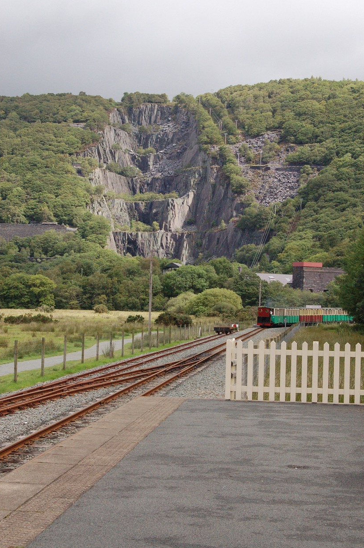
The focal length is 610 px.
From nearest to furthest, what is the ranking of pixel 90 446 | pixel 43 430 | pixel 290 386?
pixel 90 446 → pixel 43 430 → pixel 290 386

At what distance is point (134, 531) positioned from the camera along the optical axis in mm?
5066

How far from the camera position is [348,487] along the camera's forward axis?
6.32 metres

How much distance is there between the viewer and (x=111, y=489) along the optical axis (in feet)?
20.3

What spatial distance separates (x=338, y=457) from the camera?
7620 millimetres

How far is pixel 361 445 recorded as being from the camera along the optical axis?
831 centimetres

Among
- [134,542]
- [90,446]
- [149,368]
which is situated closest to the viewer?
[134,542]

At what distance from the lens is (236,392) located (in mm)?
12357

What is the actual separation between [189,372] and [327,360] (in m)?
9.74

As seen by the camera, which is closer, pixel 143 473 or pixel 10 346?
pixel 143 473

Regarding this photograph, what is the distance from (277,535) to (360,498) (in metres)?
1.35

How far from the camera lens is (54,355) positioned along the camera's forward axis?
103ft

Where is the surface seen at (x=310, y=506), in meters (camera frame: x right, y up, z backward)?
(1.21, -2.18, -5.70)

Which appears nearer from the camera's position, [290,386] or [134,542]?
[134,542]

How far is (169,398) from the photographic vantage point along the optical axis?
13142 millimetres

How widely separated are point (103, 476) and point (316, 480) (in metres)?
2.32

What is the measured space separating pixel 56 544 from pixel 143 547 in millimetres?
701

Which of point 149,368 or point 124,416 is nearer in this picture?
point 124,416

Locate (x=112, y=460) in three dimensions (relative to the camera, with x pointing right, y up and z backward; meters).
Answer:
(-0.85, -2.27, -7.44)

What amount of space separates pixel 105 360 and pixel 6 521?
72.6 feet

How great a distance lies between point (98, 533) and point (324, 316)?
187 ft

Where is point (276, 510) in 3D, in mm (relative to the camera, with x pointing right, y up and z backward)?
(865, -2168, -5579)

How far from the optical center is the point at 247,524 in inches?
206
